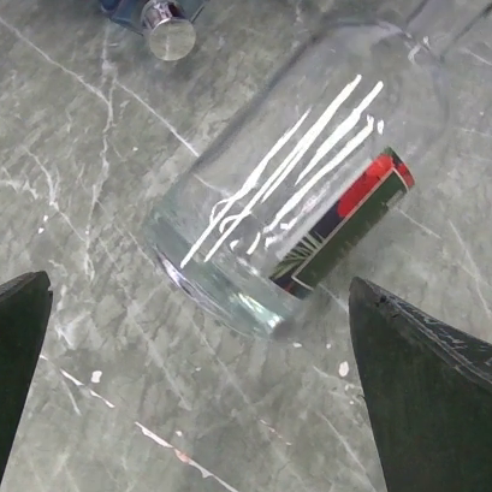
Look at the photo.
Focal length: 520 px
Compared with the left side of the image, does the right side show more or less of the silver cap at (x=169, y=30)?
Less.
If you cut the picture in two and binned the half with the silver cap at (x=169, y=30), which half, left or right, did you bin?
Left.
